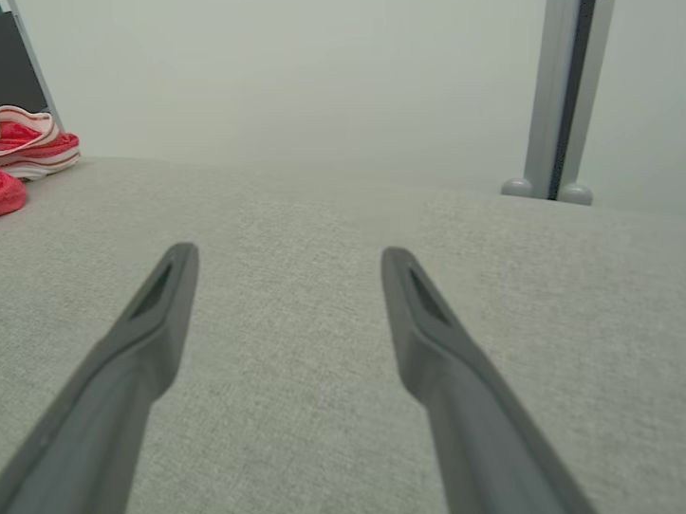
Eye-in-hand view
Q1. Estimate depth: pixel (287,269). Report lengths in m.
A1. Around 0.304 m.

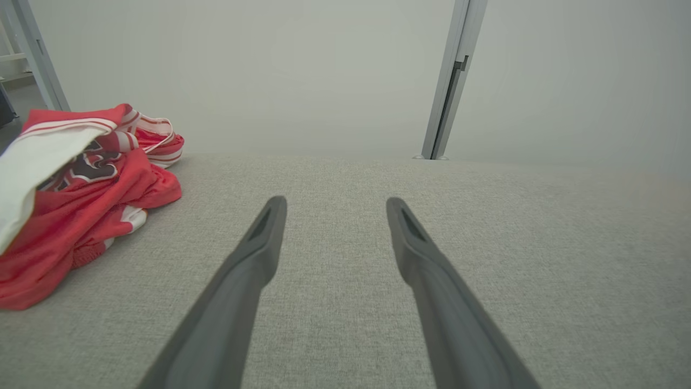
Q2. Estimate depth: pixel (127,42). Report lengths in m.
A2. Around 0.606 m.

